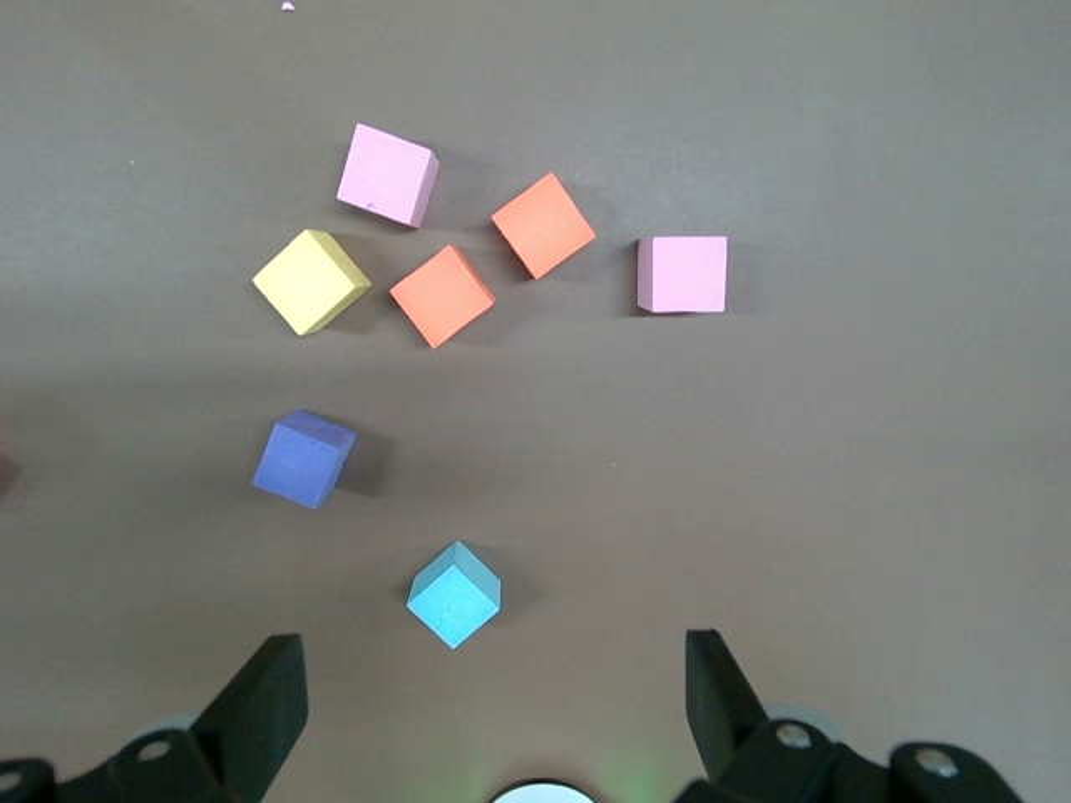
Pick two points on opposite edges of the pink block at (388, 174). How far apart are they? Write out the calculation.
True size ≈ 5.8 cm
Endpoints: (376, 212), (400, 139)
Size in the image = √((400 - 376)² + (212 - 139)²) = 77 px
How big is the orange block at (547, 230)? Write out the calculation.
True size ≈ 6.2 cm
Endpoints: (521, 194), (567, 257)
Size in the image = √((567 - 521)² + (257 - 194)²) = 78 px
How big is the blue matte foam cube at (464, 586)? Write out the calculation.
True size ≈ 7.5 cm
Endpoints: (426, 625), (485, 566)
Size in the image = √((485 - 426)² + (625 - 566)²) = 83 px
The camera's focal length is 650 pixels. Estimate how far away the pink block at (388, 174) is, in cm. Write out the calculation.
Distance from the camera = focal length · true size / size in the image = 650 · 5.8 / 77 = 49.0 cm
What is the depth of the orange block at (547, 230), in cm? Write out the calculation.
Distance from the camera = focal length · true size / size in the image = 650 · 6.2 / 78 = 51.7 cm
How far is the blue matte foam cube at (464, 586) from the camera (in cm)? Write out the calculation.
Distance from the camera = focal length · true size / size in the image = 650 · 7.5 / 83 = 58.7 cm
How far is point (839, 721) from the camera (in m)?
0.680
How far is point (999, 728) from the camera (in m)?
0.686
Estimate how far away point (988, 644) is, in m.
0.665
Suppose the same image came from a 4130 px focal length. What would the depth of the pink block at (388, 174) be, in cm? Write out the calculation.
Distance from the camera = focal length · true size / size in the image = 4130 · 5.8 / 77 = 311.1 cm
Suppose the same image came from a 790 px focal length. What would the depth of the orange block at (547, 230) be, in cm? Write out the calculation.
Distance from the camera = focal length · true size / size in the image = 790 · 6.2 / 78 = 62.8 cm
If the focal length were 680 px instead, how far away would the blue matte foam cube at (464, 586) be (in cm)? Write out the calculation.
Distance from the camera = focal length · true size / size in the image = 680 · 7.5 / 83 = 61.4 cm
